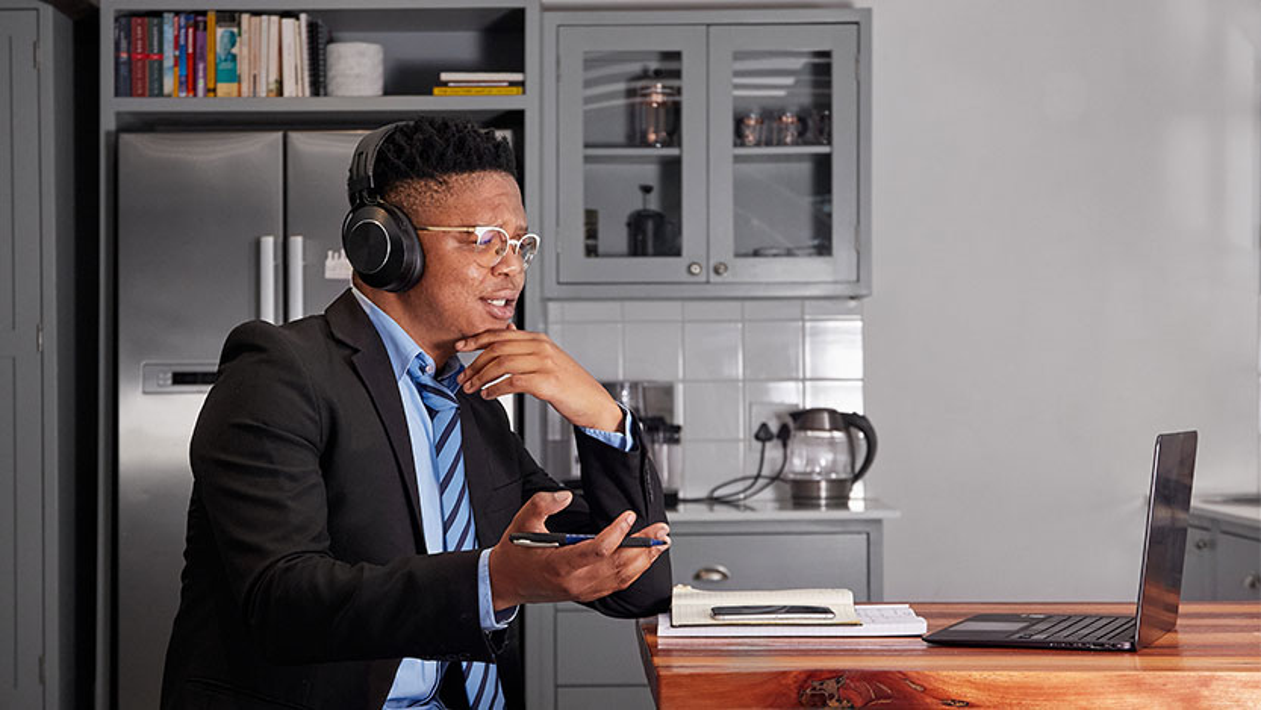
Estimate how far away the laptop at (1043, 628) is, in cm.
154.3
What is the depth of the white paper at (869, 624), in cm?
155.0
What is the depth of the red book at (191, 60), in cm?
317.6
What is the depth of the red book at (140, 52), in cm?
317.4
